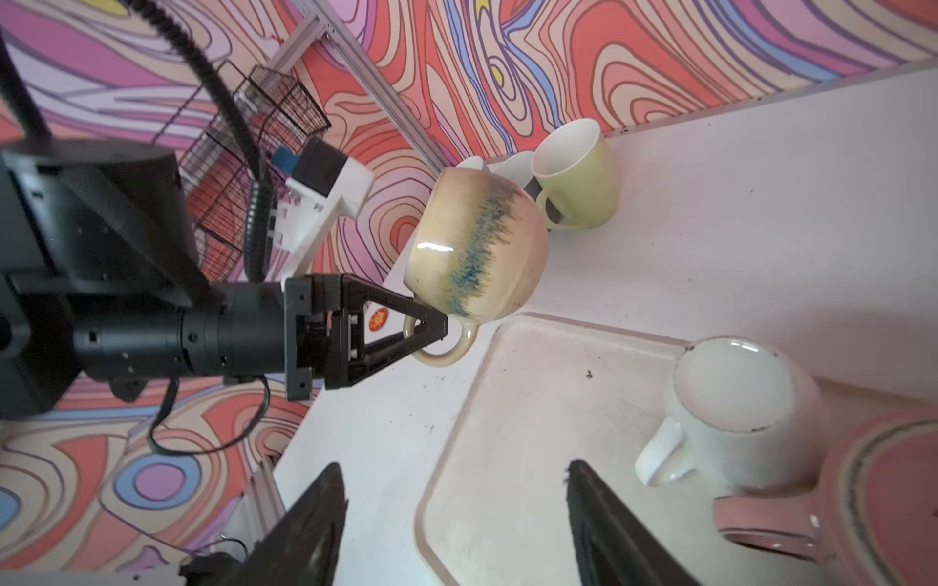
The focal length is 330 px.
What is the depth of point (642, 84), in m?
0.450
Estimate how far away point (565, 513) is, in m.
0.283
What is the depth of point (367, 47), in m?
0.664
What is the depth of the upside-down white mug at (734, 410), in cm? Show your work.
Physical span ≈ 8.4 cm
Edge pixels: (727, 487), (742, 338)
Apparent span = sqrt((742 - 727)^2 + (487 - 338)^2) = 150 px
Depth = focal length * physical span / apparent span = 330 * 8.4 / 150 = 18.5 cm
